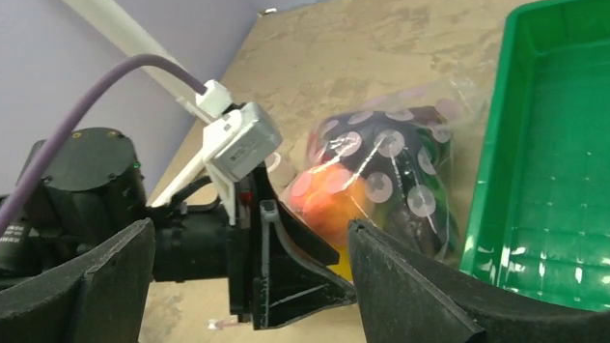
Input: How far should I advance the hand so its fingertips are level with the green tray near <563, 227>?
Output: about 12.3 centimetres
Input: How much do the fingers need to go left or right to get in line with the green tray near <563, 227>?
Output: right: 26.8 centimetres
